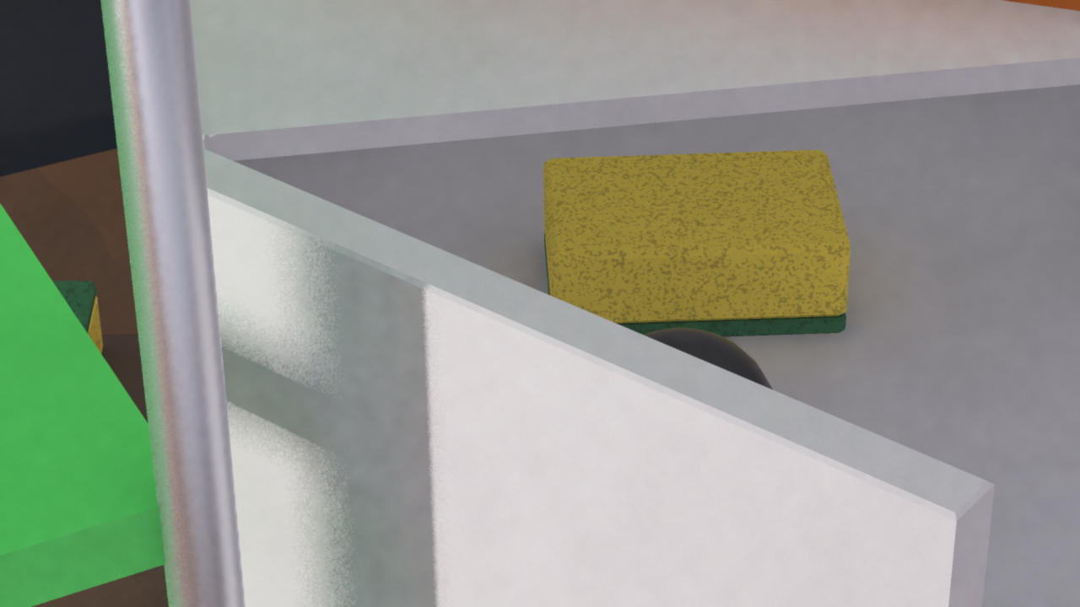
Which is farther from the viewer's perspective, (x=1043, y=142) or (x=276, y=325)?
(x=1043, y=142)

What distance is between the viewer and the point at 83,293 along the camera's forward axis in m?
1.19

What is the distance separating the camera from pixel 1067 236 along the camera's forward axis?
3.055 ft

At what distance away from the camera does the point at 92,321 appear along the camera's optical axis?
118.7cm

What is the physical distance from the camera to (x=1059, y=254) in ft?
3.03

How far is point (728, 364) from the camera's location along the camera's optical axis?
30.64 inches

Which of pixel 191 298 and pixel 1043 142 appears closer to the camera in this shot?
pixel 191 298

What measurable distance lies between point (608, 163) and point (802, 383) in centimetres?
10.4

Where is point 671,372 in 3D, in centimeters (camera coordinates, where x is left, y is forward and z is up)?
(-2.6, 55.1, -1.4)

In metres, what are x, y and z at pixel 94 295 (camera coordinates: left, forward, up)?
(0.194, 1.195, 0.003)

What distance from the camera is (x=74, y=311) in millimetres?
1179

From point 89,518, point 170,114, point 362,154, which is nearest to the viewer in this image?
point 170,114

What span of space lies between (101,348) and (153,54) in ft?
2.32

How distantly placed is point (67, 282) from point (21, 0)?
308 mm

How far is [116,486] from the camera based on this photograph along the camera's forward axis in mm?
590

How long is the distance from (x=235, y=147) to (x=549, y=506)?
0.387ft

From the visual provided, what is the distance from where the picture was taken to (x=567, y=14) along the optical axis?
0.68 metres

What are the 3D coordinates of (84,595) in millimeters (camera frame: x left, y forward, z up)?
(178, 1076, -115)

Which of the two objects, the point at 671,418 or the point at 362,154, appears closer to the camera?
the point at 671,418

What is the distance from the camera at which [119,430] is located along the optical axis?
60.7cm

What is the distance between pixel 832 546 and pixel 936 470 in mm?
27

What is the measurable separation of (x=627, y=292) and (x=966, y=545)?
359 mm

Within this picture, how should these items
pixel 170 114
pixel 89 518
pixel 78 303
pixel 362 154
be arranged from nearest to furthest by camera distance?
pixel 170 114, pixel 89 518, pixel 362 154, pixel 78 303
